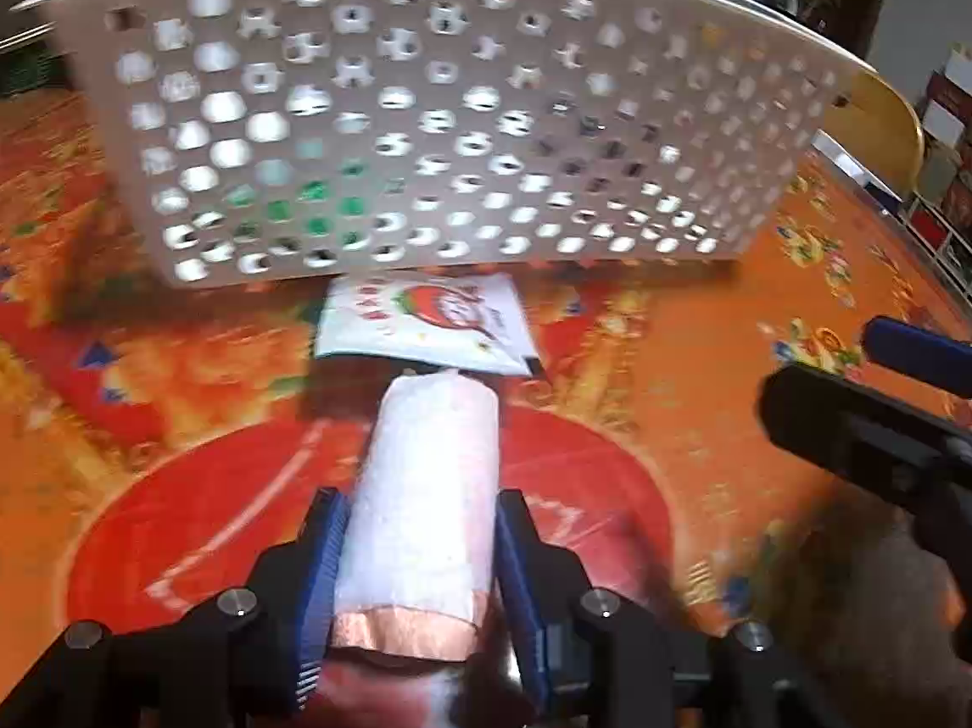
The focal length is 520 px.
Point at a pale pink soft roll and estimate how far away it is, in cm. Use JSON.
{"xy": [414, 579], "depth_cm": 10.1}
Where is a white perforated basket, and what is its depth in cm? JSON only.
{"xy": [334, 97], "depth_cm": 12.4}
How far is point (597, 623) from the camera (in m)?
0.072
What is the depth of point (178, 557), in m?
0.127
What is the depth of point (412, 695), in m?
0.109
